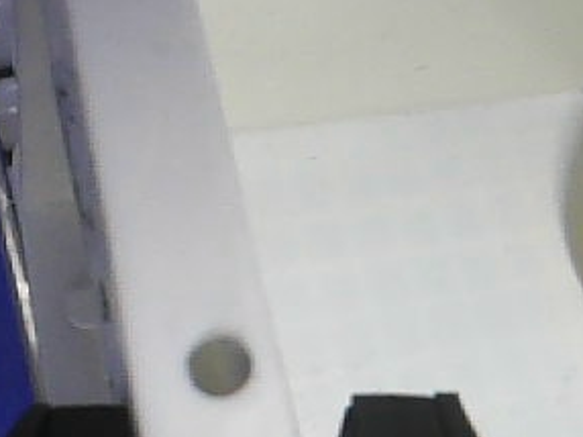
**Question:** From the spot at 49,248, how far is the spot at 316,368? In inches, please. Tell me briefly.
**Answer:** The distance from the spot at 49,248 to the spot at 316,368 is 4.3 in.

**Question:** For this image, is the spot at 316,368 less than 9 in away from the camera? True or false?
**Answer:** False

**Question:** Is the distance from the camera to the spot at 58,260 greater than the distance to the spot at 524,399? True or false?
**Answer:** False

